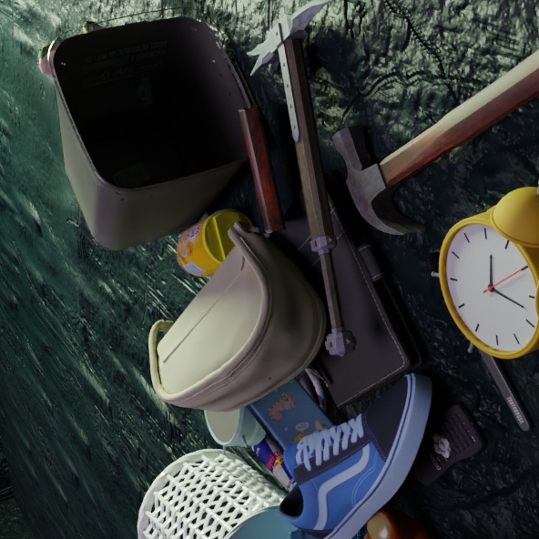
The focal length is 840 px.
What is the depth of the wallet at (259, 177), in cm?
83.7
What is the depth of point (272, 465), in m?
1.06
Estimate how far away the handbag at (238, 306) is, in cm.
92.0
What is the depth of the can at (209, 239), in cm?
100.8
